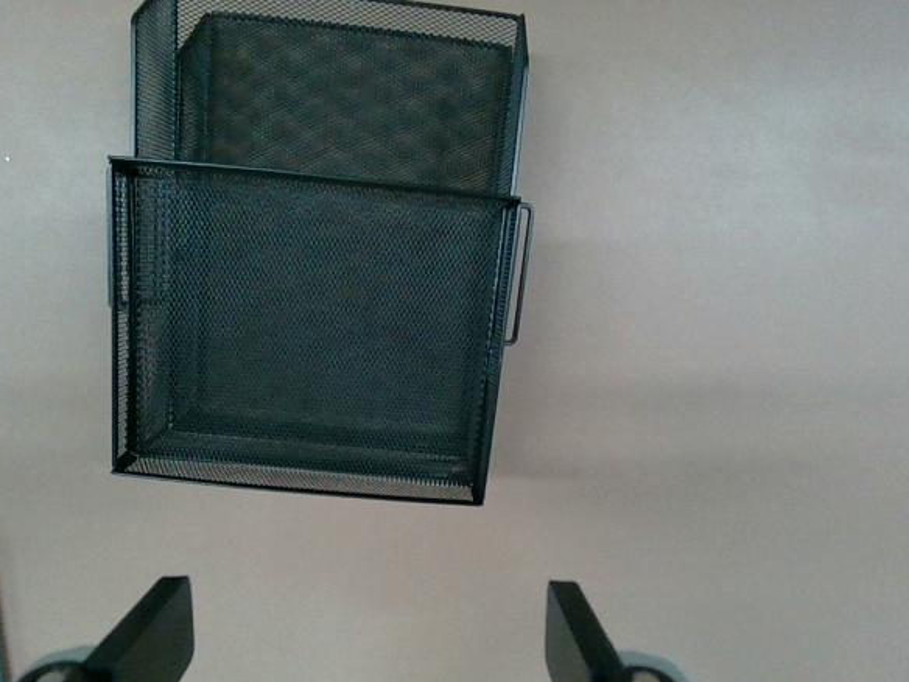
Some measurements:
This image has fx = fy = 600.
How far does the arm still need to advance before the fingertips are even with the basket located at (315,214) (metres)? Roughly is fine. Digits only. 0.24
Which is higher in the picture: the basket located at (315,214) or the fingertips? the basket located at (315,214)
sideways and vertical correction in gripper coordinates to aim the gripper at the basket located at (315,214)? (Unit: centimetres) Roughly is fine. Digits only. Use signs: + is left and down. (5, -14)
